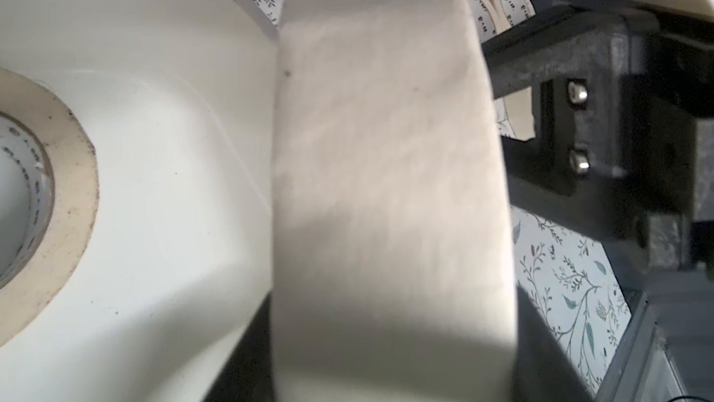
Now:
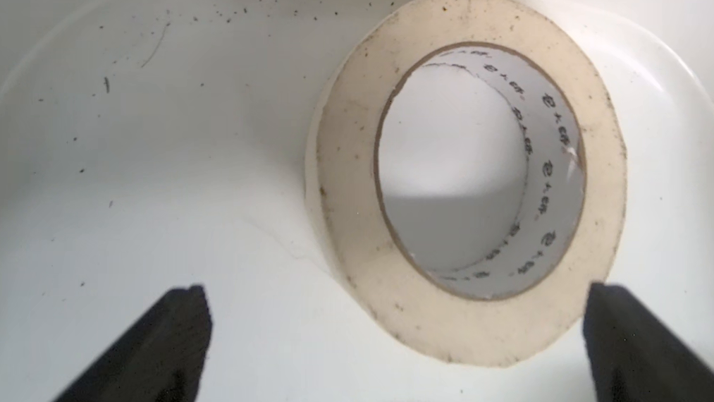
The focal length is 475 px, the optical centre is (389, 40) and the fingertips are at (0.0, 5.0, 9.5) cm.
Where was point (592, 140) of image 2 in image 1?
[56, 150]
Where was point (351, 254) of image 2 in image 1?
out of view
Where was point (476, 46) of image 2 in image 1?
out of view
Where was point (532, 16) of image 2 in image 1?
out of view
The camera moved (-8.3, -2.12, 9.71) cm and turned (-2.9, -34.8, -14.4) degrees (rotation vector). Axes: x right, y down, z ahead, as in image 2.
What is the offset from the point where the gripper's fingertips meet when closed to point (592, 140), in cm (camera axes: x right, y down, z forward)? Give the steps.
Same point in image 1: (56, 150)
Lens distortion: small
Without the rotation = (56, 150) rotated by (2.9, 34.8, 14.4) degrees = (376, 69)
Shift in x = 376 - 592 = -216 px
Pixels from centre = 376 - 389 = -13 px
Depth = (focal length * move right - pixels from centre * move ahead) / shift = (475 * (-8.3) - (-13) * 9.71) / (-216) = (-3942.5 - (-126.23)) / (-216) = -3816.27 / (-216) = 17.7 cm
Right of the camera ≈ 7.5 cm
Down from the camera ≈ 3.5 cm
Offset = (right, down, depth) - fingertips = (7.5, 3.5, 17.7) - (0.0, 5.0, 9.5) = (7.5, -1.5, 8.2) cm
Would closing now pinch that exact spot? no
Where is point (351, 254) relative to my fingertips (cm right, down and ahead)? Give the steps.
Same point in image 1: out of view, so can't triangulate
Depth ≈ 14.5 cm
Right of the camera ≈ -1.2 cm
Down from the camera ≈ 6.1 cm
Offset = (right, down, depth) - fingertips = (-1.2, 6.1, 14.5) - (0.0, 5.0, 9.5) = (-1.2, 1.1, 5.0) cm
Would closing now pinch that exact spot? no
